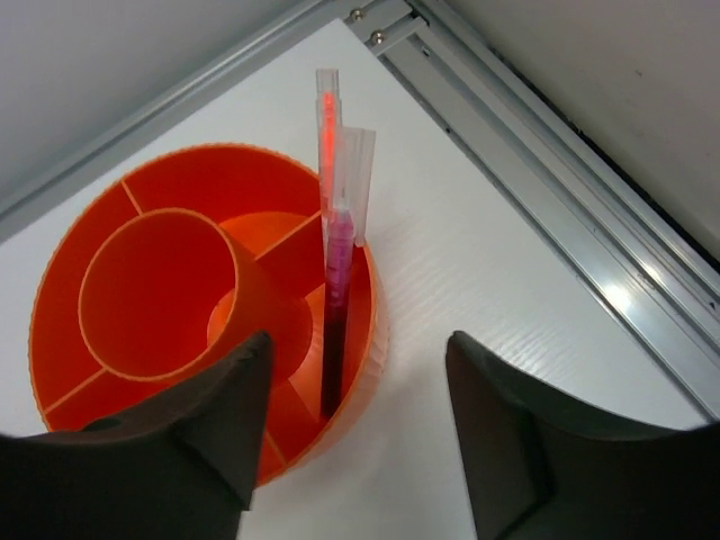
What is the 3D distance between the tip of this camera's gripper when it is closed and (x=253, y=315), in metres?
0.042

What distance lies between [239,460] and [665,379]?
0.735 ft

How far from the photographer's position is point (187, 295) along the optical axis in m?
0.209

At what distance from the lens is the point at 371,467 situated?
0.781 ft

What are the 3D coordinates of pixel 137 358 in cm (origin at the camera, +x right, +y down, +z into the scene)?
(-9.0, 3.4, 17.3)

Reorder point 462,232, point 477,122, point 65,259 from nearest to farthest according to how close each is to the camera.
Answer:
point 65,259
point 462,232
point 477,122

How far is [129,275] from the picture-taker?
6.80 inches

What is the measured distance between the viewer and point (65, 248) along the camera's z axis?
19.5 cm

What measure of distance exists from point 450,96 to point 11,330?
1.126ft

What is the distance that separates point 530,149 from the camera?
0.295m

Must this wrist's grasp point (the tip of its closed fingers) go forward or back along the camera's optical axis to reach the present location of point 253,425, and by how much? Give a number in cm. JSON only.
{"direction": "back", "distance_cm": 2.8}

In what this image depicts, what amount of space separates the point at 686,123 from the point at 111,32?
0.375m

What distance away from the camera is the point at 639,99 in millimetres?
259

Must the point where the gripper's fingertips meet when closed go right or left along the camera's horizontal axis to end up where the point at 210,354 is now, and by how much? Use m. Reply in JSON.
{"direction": "left", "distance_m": 0.049}

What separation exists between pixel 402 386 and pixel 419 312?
0.043m

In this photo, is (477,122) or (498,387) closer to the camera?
(498,387)

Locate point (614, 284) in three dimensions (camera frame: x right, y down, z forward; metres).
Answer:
(0.144, 0.006, 0.255)

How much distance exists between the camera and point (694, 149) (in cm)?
24.6

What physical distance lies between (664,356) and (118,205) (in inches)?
11.36

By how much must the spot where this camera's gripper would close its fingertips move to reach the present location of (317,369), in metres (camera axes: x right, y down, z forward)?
(-0.024, 0.028, 0.089)

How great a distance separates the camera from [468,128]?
304mm

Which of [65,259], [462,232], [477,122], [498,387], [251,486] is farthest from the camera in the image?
[477,122]

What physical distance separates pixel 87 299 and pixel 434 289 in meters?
0.174

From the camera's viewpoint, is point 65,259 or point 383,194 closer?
point 65,259

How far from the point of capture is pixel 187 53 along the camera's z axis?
1.155 feet

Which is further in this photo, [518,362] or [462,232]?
[462,232]

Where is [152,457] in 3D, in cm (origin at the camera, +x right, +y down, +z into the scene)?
(-3.1, 2.7, 6.4)
